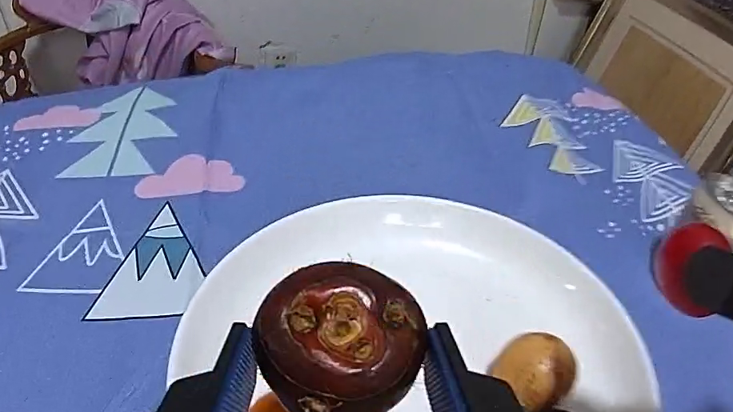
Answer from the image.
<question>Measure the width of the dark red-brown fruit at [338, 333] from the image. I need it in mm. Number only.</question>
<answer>41</answer>
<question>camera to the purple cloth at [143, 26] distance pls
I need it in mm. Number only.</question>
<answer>872</answer>
